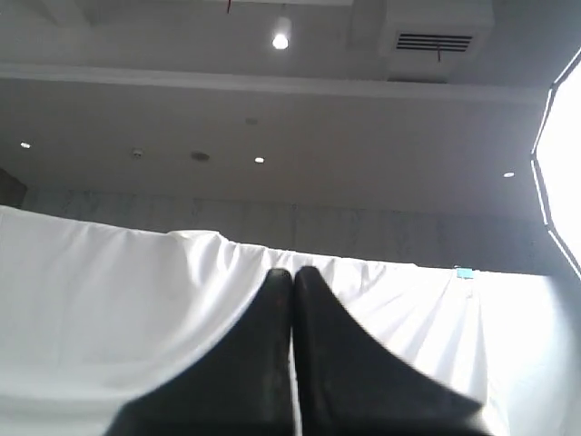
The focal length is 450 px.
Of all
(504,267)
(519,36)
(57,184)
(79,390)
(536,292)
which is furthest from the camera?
(57,184)

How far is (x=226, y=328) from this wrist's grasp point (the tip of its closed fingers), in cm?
128.0

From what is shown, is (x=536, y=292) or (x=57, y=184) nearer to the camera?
(x=536, y=292)

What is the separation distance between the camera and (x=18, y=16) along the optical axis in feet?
12.036

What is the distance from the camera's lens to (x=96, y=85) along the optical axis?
398.7 cm

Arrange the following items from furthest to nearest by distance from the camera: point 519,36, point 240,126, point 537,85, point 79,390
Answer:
point 240,126
point 537,85
point 519,36
point 79,390

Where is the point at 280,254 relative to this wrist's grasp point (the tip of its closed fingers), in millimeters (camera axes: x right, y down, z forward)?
(-30, 151, 1315)

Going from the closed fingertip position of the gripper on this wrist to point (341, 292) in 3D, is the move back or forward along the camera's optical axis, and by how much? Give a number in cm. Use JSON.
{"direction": "forward", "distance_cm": 125.7}

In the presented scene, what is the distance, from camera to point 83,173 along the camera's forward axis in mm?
5540

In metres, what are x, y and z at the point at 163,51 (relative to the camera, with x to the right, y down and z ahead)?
(-1.027, -1.204, 3.697)

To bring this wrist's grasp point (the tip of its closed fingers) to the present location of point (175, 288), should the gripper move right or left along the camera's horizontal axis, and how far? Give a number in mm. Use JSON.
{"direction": "left", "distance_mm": 341}

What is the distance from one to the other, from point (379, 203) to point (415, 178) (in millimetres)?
647

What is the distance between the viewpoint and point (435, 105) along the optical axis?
12.016ft

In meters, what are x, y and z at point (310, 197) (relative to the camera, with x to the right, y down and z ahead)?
(0.256, -0.004, 5.366)

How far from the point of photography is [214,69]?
3806 millimetres

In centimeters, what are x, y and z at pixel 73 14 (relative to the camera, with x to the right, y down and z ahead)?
(-168.0, -142.5, 351.9)

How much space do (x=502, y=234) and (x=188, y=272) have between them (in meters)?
4.690

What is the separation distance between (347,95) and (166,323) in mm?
2778

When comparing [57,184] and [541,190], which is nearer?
[541,190]

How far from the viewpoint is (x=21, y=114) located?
15.079 ft

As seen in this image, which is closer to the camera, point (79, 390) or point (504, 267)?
point (79, 390)

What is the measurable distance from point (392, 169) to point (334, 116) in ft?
3.385

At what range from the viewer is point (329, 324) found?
0.085 meters

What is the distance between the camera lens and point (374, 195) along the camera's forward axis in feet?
16.770

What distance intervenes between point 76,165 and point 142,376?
472.0 centimetres

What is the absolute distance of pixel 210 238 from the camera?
1407mm

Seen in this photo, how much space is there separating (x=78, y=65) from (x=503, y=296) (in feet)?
12.913
